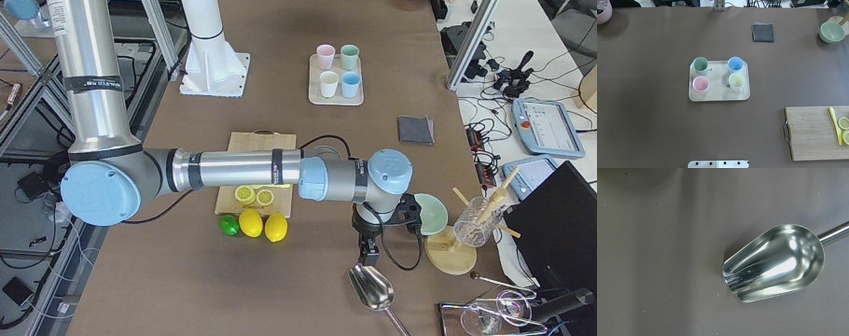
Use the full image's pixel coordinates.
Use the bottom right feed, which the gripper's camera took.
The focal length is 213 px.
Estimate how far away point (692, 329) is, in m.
0.339
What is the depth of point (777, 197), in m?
0.334
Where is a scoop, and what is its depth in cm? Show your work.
Location: (773, 263)
Edge pixels: (794, 224), (809, 284)
Span in pixels = sqrt((809 - 794)^2 + (284 - 224)^2) = 62 px
Actual span ≈ 8.9 cm
Distance = focal length * actual span / span in pixels = 213 * 8.9 / 62 = 30.6 cm
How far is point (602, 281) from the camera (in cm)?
33.1
